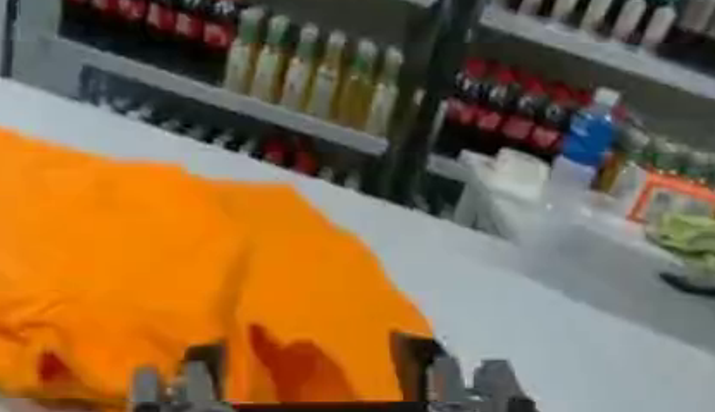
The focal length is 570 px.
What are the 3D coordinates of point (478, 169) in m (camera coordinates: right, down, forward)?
(0.225, -0.067, 1.115)

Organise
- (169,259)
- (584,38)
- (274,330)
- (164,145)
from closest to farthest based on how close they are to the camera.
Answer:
1. (274,330)
2. (169,259)
3. (164,145)
4. (584,38)

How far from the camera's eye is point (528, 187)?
1.113m

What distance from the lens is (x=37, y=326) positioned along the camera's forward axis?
24.8 cm

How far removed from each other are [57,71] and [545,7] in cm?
129.1

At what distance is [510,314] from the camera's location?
508 mm

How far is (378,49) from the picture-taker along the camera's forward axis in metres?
1.411

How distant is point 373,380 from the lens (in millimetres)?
338

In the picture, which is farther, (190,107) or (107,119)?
(190,107)

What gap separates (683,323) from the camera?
0.642 m

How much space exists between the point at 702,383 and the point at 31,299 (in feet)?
1.719

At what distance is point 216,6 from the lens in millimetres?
1341

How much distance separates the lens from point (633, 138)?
1.443 m

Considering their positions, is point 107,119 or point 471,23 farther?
point 471,23

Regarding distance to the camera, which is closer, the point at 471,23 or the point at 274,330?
the point at 274,330

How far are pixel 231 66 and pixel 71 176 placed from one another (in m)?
0.955

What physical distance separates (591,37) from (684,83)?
0.785 ft

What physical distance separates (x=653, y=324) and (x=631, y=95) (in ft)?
4.041

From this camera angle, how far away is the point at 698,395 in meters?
0.480

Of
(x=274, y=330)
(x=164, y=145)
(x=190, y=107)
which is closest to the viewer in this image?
(x=274, y=330)

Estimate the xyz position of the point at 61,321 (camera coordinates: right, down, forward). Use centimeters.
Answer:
(-13.9, 5.4, 25.2)

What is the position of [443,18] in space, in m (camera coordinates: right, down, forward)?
(0.176, -0.389, 1.230)

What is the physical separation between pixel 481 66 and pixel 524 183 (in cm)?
42.6
